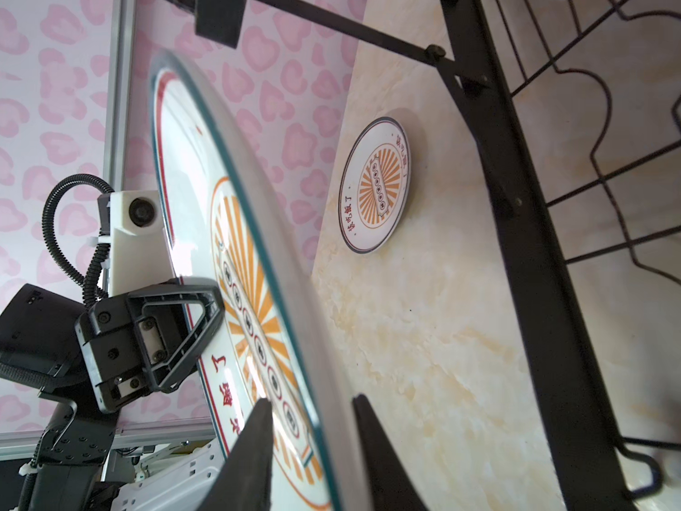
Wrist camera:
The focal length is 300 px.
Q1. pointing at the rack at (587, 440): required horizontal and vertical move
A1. Right 0.140 m; down 0.064 m.

